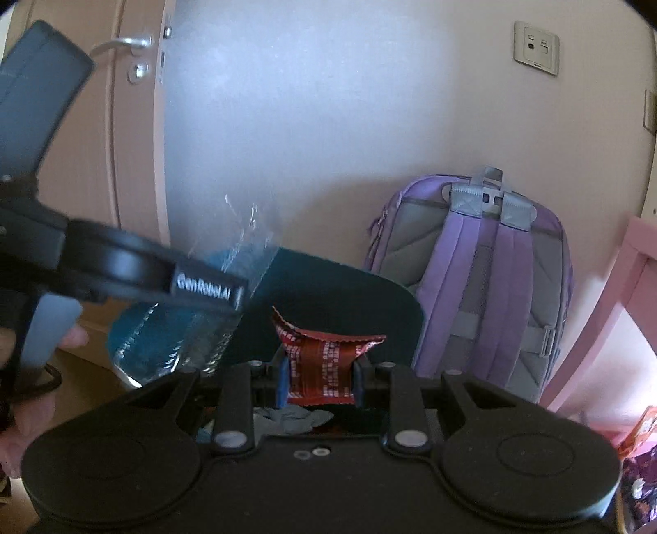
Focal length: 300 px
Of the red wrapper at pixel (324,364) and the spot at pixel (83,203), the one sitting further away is the spot at pixel (83,203).
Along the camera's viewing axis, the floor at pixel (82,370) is 86.4 cm out.
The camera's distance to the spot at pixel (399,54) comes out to 39.5 cm.
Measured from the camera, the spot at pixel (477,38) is 33.3 cm away.
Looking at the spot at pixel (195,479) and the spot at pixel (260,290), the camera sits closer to the spot at pixel (195,479).
